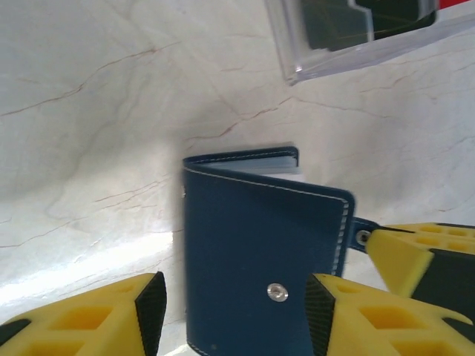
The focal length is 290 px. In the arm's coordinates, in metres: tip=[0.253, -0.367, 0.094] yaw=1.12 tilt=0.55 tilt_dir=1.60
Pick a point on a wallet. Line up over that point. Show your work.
Wallet: pixel (263, 230)
Where the gripper would land: (168, 220)
Error right in the image: about 0.029 m
Error up in the image: about 0.004 m
Image right, in the arm's axes = (cos(yaw), sin(yaw)) = (cos(1.12), sin(1.12)) = (0.436, 0.900)
Image up, in the arm's axes = (-sin(yaw), cos(yaw)) = (-0.900, 0.436)
Move = error right * image right + error up * image up = 0.029 * (0.436, 0.900) + 0.004 * (-0.900, 0.436) = (0.009, 0.028) m
Goal = tip + move = (0.253, -0.367) + (0.009, 0.028) = (0.262, -0.339) m
Distance to move = sqrt(0.009^2 + 0.028^2) = 0.029 m
Lined up before moving (within 0.02 m)? 0.029 >= 0.02, so no
